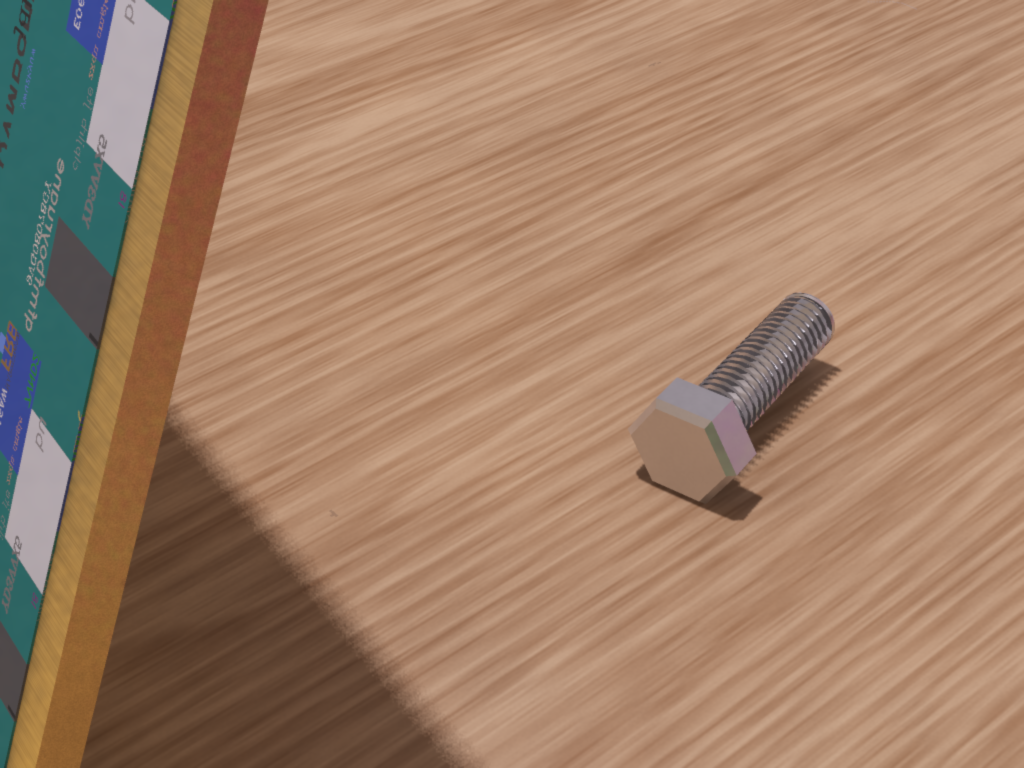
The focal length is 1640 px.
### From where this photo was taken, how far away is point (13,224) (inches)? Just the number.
10.2

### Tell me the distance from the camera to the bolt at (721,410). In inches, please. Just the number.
14.3

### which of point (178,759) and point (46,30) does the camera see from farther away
point (178,759)

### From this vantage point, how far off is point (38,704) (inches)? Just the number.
10.3

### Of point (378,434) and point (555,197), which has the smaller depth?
point (378,434)

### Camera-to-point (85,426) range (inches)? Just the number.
9.6

